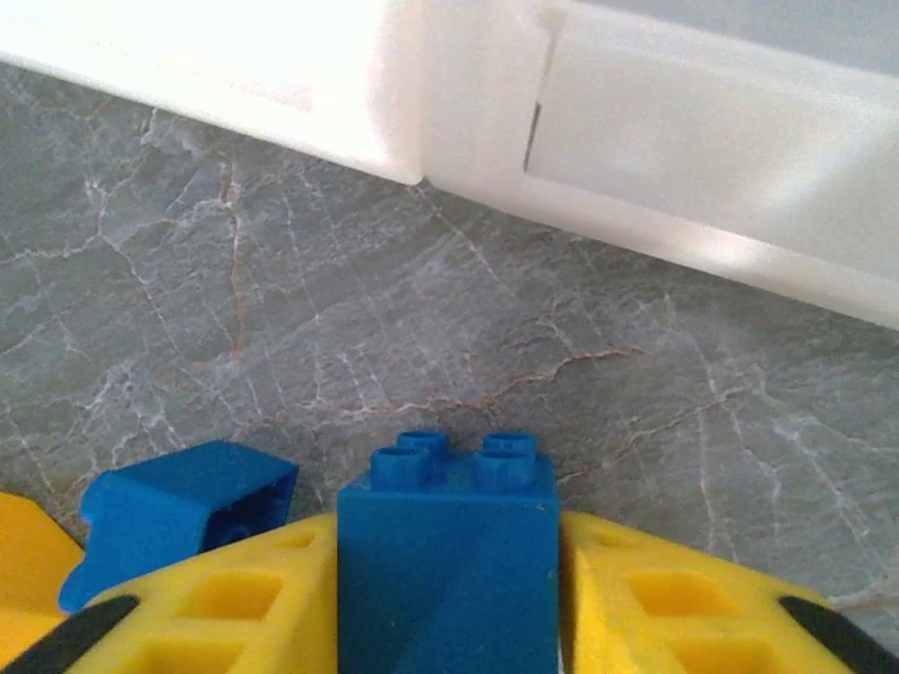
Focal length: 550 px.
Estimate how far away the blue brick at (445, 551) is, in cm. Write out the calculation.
True span ≈ 3.1 cm
Opposite edges: (337, 551), (558, 551)
Apparent span = 558 − 337 = 221 px
Depth = focal length × true span / apparent span = 550 × 3.1 / 221 = 7.7 cm
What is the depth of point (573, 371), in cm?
10.5
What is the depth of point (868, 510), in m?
0.096
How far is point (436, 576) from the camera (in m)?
0.077
